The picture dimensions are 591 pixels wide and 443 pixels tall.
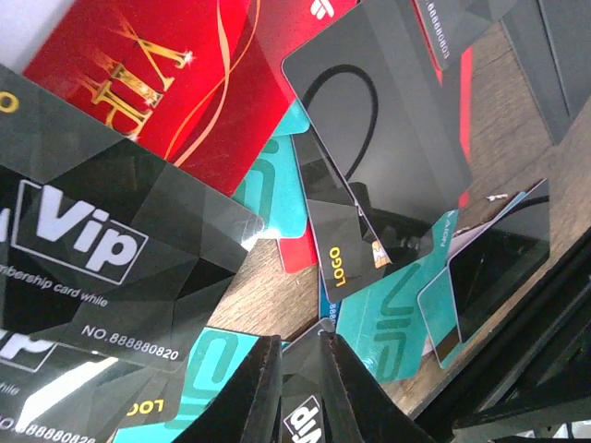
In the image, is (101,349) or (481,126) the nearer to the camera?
(101,349)

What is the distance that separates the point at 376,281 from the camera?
0.144 meters

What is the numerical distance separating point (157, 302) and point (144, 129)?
0.047 metres

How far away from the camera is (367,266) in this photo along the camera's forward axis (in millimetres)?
137

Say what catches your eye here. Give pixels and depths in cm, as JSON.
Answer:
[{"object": "black VIP card", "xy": [309, 420], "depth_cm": 14.6}]

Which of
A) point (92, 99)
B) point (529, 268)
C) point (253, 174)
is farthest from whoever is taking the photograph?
point (529, 268)

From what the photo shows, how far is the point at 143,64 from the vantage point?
86 mm

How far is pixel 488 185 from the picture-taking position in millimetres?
169

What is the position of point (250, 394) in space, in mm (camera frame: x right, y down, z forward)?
(-9, 30, 63)

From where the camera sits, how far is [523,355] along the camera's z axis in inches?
8.86

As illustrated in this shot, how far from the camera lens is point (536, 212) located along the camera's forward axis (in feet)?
0.638

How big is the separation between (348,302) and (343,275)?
13mm

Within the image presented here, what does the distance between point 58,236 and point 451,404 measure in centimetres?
22.1

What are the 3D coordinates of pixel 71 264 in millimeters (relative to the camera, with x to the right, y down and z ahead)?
(-56, 10, 88)

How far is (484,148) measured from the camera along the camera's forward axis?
161 mm

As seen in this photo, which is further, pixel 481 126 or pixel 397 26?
pixel 481 126

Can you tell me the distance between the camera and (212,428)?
5.4 cm
